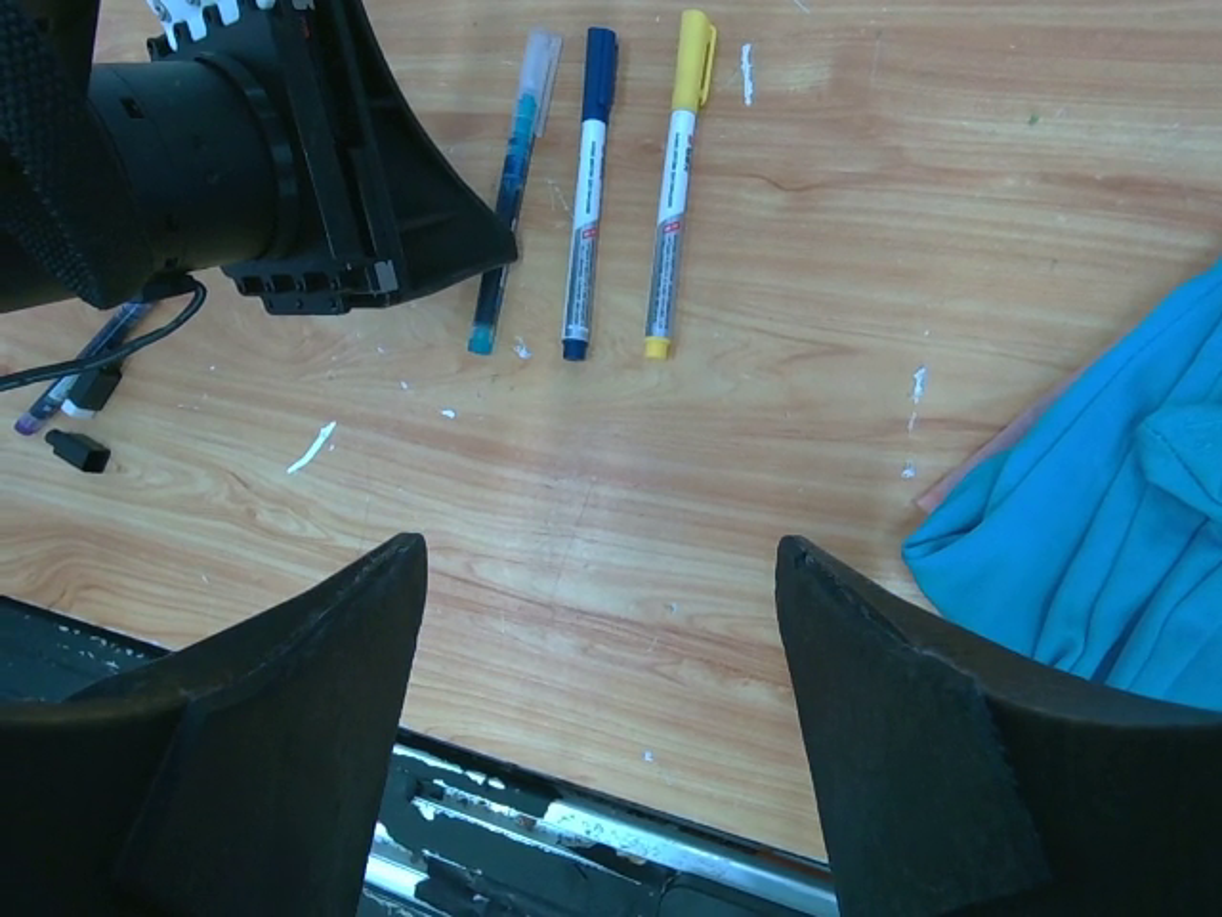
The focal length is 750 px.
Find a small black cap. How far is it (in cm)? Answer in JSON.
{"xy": [77, 449], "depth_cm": 37.1}
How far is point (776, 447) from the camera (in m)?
0.28
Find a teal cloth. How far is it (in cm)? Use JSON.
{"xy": [1108, 535], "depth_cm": 22.4}
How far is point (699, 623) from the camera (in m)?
0.29
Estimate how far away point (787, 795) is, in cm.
27.4
